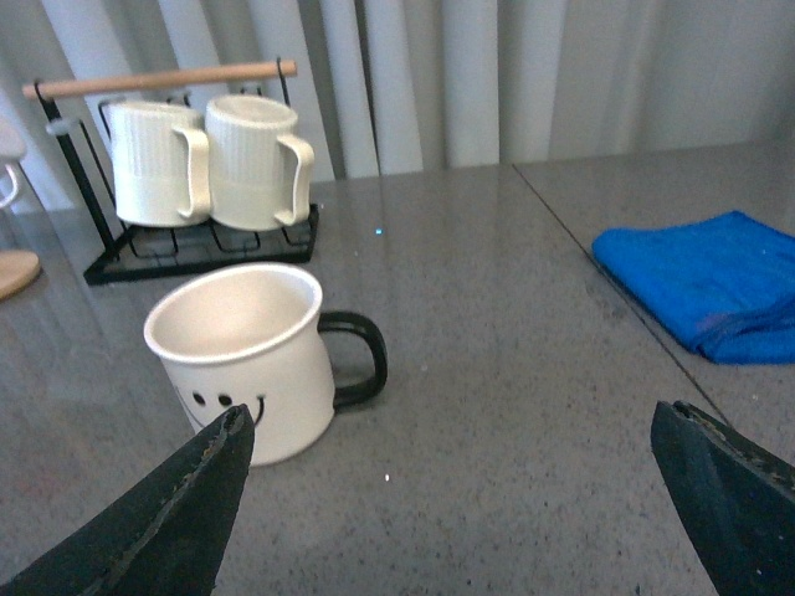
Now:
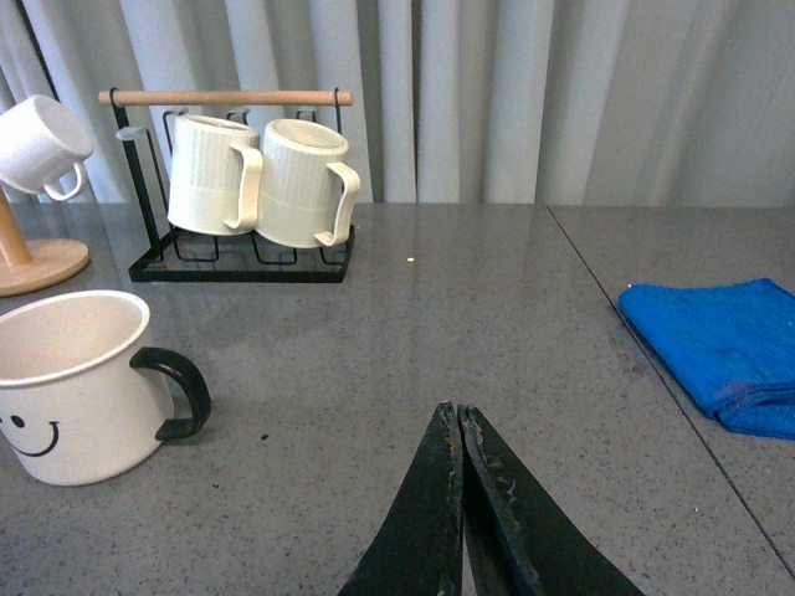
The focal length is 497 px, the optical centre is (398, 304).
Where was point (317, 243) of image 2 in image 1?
[278, 224]
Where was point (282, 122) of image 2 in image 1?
[224, 98]
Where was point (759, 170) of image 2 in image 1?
[719, 106]
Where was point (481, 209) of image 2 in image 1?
[446, 174]
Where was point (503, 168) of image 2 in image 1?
[464, 130]
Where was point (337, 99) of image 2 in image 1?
[280, 70]
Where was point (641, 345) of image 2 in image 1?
[619, 290]
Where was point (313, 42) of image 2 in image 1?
[252, 17]
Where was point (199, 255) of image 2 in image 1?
[158, 252]
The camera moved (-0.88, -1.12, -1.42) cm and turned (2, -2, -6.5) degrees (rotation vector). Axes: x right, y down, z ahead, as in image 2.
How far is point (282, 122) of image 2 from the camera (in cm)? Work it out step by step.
In image 1: (224, 98)
Lens distortion: small
Corrected for the turn = (224, 98) rotated by (-2, 2, 6.5) degrees = (268, 103)
Disparity in y = 103 - 122 = -19 px
Pixels from centre = 103 - 304 = -201 px
Depth = (focal length × move down - pixels from centre × move ahead) / disparity = (497 × (-1.12) - (-201) × (-1.42)) / (-19) = (-556.64 - 285.42) / (-19) = -842.06 / (-19) = 44.3 cm
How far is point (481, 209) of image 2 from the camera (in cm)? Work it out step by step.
In image 1: (446, 174)
Lens distortion: small
Corrected for the turn = (446, 174) rotated by (-2, 2, 6.5) degrees = (476, 199)
Disparity in y = 199 - 209 = -10 px
Pixels from centre = 199 - 304 = -105 px
Depth = (focal length × move down - pixels from centre × move ahead) / disparity = (497 × (-1.12) - (-105) × (-1.42)) / (-10) = (-556.64 - 149.1) / (-10) = -705.74 / (-10) = 70.6 cm
